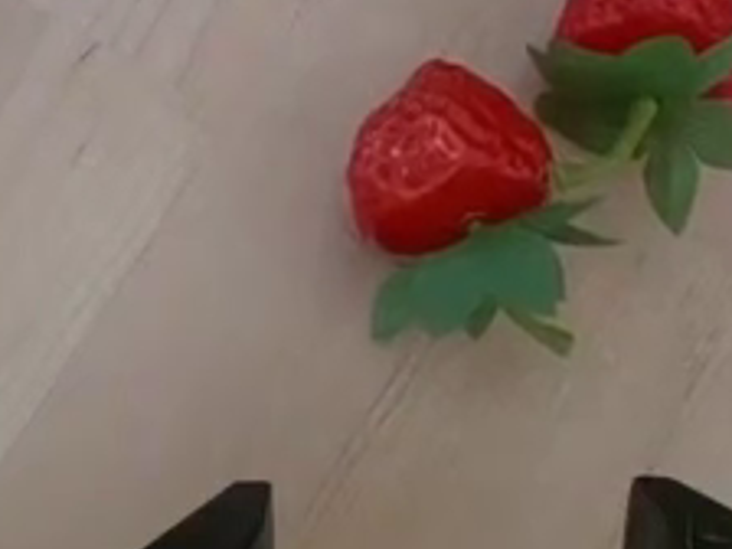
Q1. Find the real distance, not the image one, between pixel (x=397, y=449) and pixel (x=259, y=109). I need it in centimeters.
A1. About 6 centimetres apart.

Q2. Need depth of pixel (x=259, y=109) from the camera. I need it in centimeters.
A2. Depth: 18 centimetres.

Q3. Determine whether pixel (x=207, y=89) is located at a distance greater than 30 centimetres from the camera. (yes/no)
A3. No

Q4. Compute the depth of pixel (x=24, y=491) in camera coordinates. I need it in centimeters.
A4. 16 centimetres or so.

